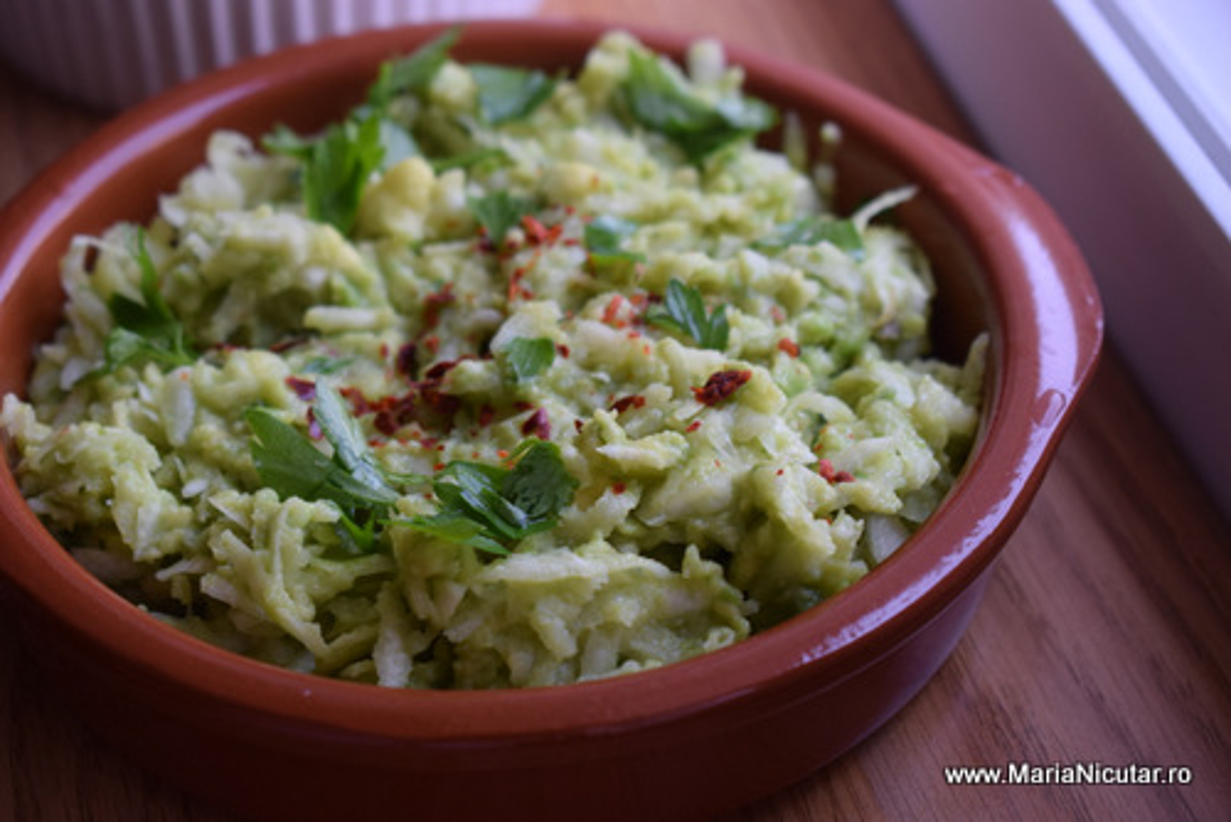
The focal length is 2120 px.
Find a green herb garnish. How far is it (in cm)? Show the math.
Pixel: (326, 471)
Edge pixels: (249, 409), (385, 515)
Size in the image = sqrt((385 - 249)**2 + (515 - 409)**2) = 172 px
True size ~ 2.4 cm
Depth = focal length * true size / size in the image = 2120 * 2.4 / 172 = 29.6 cm
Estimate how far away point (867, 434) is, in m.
0.306
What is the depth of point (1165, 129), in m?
0.351
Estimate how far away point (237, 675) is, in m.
0.270
